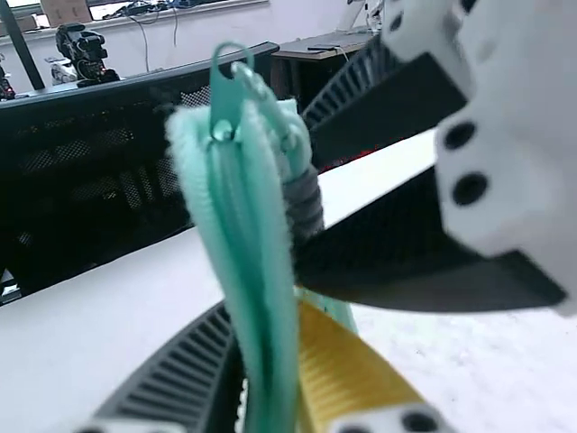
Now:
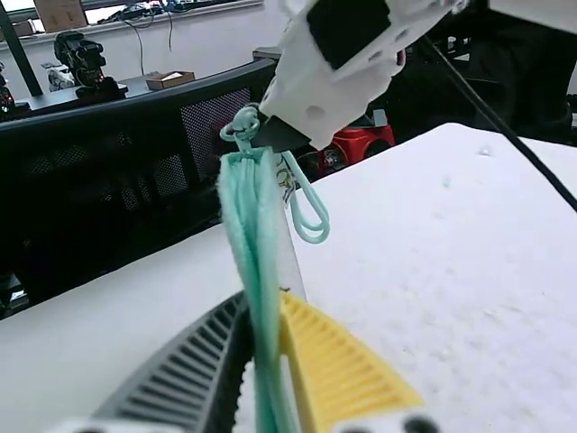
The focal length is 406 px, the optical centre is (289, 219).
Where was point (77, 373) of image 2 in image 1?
[62, 372]
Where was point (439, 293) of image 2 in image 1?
hidden
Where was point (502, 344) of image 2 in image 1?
[527, 347]
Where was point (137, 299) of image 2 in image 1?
[130, 295]
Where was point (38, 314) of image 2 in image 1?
[25, 309]
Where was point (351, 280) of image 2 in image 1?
hidden
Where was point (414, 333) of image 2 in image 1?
[428, 334]
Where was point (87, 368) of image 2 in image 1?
[73, 367]
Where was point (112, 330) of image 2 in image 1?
[101, 327]
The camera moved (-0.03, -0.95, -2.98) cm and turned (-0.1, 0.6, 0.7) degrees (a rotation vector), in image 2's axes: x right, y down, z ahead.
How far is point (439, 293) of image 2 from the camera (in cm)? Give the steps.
Match in image 1: hidden, so can't triangulate
Estimated depth ≈ 37.6 cm
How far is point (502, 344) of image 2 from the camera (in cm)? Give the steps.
Match in image 1: (527, 347)
Lens distortion: small
Without the rotation = (527, 347) rotated by (0.1, -0.6, -0.7) degrees = (523, 343)
Parallax in x = 523 - 502 = 21 px
Pixels from centre = 523 - 289 = 234 px
Depth = (focal length × move right - pixels from centre × move ahead) / parallax = (406 × (-0.03) - 234 × (-2.98)) / 21 = (-12.18 - (-697.32)) / 21 = 685.14 / 21 = 32.6 cm
